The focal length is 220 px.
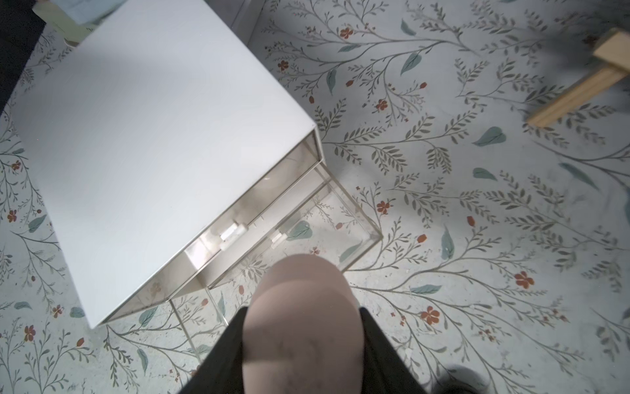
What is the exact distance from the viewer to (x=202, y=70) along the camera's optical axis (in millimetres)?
134

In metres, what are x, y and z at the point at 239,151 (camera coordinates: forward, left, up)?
(0.120, 0.036, 0.021)

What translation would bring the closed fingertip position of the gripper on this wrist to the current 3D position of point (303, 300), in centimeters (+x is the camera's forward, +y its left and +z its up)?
(-2.3, 0.1, 1.8)

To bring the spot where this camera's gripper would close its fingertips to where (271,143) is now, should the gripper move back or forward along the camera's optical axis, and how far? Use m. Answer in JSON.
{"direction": "forward", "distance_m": 0.022}

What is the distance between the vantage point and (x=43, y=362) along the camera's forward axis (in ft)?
0.90

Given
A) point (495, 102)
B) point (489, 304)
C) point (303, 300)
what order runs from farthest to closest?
1. point (495, 102)
2. point (489, 304)
3. point (303, 300)

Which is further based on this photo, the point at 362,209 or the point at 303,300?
the point at 362,209

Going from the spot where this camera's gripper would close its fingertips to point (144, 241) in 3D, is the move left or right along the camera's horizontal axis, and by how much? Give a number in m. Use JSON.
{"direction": "left", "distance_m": 0.088}

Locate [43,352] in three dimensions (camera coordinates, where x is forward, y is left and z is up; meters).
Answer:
(0.279, 0.331, -0.188)

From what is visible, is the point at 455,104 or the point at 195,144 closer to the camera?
the point at 195,144

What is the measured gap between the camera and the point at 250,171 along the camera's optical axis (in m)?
0.12

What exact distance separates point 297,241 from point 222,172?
149mm

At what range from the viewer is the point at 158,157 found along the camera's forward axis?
5.05 inches

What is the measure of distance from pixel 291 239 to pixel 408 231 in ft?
0.41

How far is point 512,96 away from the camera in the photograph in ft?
0.79

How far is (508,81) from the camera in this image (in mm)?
244

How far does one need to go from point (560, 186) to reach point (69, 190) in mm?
405

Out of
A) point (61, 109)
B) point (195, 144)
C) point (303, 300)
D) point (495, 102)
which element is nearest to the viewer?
point (303, 300)

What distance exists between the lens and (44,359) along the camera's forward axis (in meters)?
0.28

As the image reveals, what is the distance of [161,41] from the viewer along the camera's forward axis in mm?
144

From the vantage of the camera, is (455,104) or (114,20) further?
(455,104)

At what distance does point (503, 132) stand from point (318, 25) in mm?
255

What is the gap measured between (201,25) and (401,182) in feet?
0.72

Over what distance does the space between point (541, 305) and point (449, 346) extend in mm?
89

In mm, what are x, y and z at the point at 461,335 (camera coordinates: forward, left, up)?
(208, -148, -125)

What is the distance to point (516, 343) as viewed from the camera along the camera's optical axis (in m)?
0.20

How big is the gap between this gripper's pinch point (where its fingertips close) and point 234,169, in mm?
77
